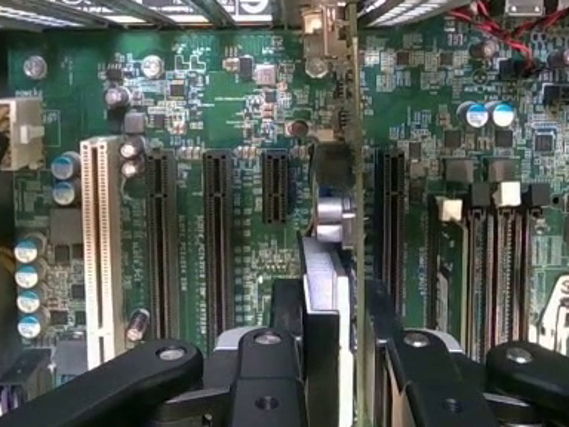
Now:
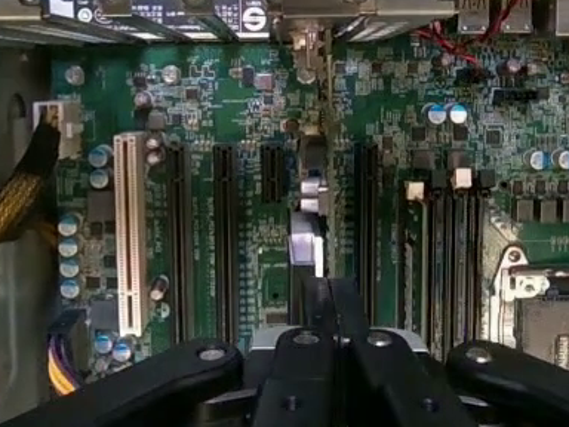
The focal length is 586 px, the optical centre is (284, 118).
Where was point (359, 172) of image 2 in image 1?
[381, 186]
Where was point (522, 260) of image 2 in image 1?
out of view
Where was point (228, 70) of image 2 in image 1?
[222, 61]
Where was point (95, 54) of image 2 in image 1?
[59, 41]
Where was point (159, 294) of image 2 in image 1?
[138, 332]
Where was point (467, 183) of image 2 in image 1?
[515, 199]
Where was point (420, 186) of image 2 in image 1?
[457, 204]
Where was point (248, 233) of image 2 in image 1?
[246, 259]
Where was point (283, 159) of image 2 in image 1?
[289, 169]
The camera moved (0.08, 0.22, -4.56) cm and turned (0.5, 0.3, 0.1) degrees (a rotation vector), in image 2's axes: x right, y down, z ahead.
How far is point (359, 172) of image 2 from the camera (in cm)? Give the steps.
Same point in image 1: (381, 186)
Lens distortion: small
With the camera's turn undone = (381, 186) rotated by (-0.5, -0.3, -0.1) degrees = (378, 191)
Disparity in x = 378 − 359 = 19 px
Pixels from centre = 378 − 284 = 94 px
Depth = (focal length × move right − pixels from centre × move ahead) / disparity = (586 × 0.08 − 94 × (-4.56)) / 19 = (46.88 − (-428.64)) / 19 = 475.52 / 19 = 25.0 cm
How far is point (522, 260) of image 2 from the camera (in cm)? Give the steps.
Same point in image 1: out of view, so can't triangulate
Estimated depth ≈ 26.0 cm
